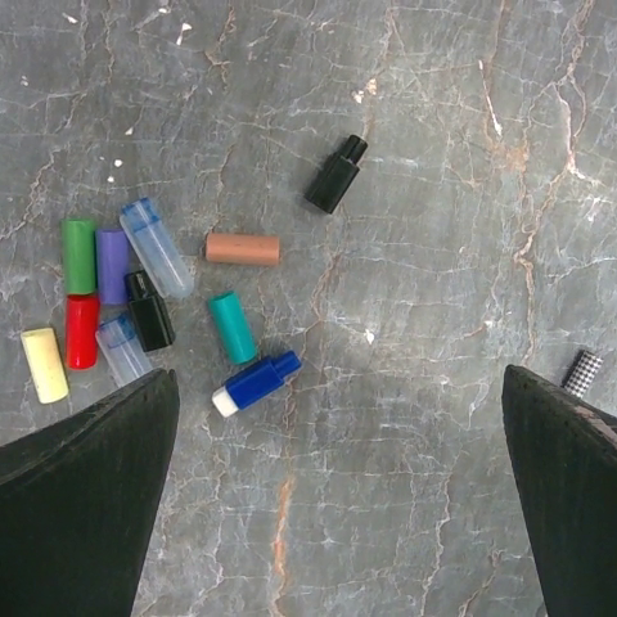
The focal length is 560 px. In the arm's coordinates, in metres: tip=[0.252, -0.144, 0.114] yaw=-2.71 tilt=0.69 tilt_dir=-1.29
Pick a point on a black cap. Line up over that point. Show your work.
Black cap: at (149, 311)
Where the gripper would land: (311, 305)
Offset right in the picture ≈ -0.069 m
Offset up in the picture ≈ 0.002 m
Picture right, in the arm's axes = (cos(yaw), sin(yaw)) = (cos(-2.71), sin(-2.71)) = (-0.908, -0.418)
Picture up, in the arm's axes = (-sin(yaw), cos(yaw)) = (0.418, -0.908)
Move = offset right × picture right + offset up × picture up = -0.069 × (-0.908, -0.418) + 0.002 × (0.418, -0.908) = (0.063, 0.027) m
Target = tip + move = (0.252, -0.144) + (0.063, 0.027) = (0.315, -0.117) m
Length of the move = √(0.063² + 0.027²) = 0.069 m
Already lined up (within 0.02 m)? 0.069 ≥ 0.02, so no
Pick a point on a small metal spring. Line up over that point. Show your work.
Small metal spring: at (588, 363)
Where the gripper would land: (311, 305)
Offset right in the picture ≈ 0.140 m
Offset up in the picture ≈ -0.035 m
Picture right, in the arm's axes = (cos(yaw), sin(yaw)) = (cos(-2.71), sin(-2.71)) = (-0.908, -0.418)
Picture up, in the arm's axes = (-sin(yaw), cos(yaw)) = (0.418, -0.908)
Move = offset right × picture right + offset up × picture up = 0.140 × (-0.908, -0.418) + (-0.035) × (0.418, -0.908) = (-0.142, -0.027) m
Target = tip + move = (0.252, -0.144) + (-0.142, -0.027) = (0.110, -0.171) m
Length of the move = √((-0.142)² + (-0.027)²) = 0.145 m
Already lined up (within 0.02 m)? 0.145 ≥ 0.02, so no
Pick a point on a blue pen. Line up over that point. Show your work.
Blue pen: at (259, 379)
Where the gripper would land: (311, 305)
Offset right in the picture ≈ -0.025 m
Offset up in the picture ≈ -0.030 m
Picture right, in the arm's axes = (cos(yaw), sin(yaw)) = (cos(-2.71), sin(-2.71)) = (-0.908, -0.418)
Picture up, in the arm's axes = (-sin(yaw), cos(yaw)) = (0.418, -0.908)
Move = offset right × picture right + offset up × picture up = -0.025 × (-0.908, -0.418) + (-0.030) × (0.418, -0.908) = (0.010, 0.038) m
Target = tip + move = (0.252, -0.144) + (0.010, 0.038) = (0.262, -0.106) m
Length of the move = √(0.010² + 0.038²) = 0.039 m
Already lined up (within 0.02 m)? 0.039 ≥ 0.02, so no
